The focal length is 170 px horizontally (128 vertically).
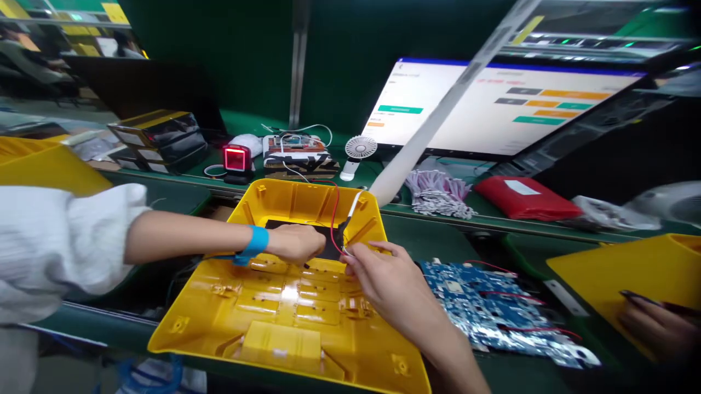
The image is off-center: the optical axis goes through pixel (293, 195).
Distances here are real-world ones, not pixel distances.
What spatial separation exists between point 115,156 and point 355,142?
750 millimetres

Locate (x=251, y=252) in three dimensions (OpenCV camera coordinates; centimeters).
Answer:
(-4.5, 8.1, 18.4)

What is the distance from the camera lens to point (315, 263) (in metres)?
0.38

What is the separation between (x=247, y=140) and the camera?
0.67m

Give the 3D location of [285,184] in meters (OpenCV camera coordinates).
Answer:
(-0.016, -0.029, 0.350)

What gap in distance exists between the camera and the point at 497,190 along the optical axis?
53.3 cm

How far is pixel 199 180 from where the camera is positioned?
568 millimetres

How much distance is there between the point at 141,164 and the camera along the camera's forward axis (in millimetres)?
562

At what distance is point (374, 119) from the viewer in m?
0.54

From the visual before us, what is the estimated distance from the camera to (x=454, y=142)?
1.945 ft

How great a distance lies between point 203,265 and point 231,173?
0.37 m

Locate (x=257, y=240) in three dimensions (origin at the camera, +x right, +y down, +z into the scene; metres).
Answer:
(-0.037, 0.062, 0.179)

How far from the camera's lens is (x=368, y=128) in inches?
22.23

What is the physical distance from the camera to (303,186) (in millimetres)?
350

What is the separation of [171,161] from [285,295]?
0.58 metres
